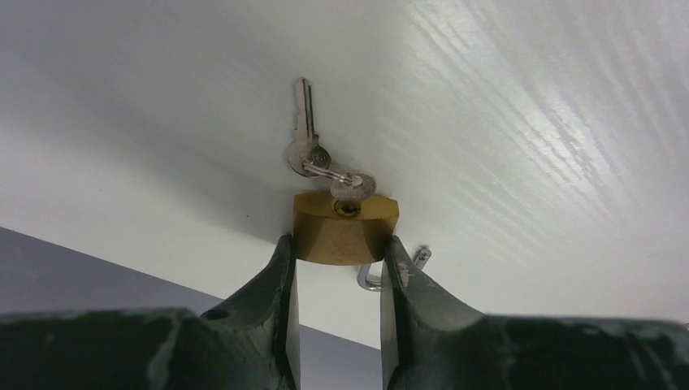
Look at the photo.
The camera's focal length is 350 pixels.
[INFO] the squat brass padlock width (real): 3.6 centimeters.
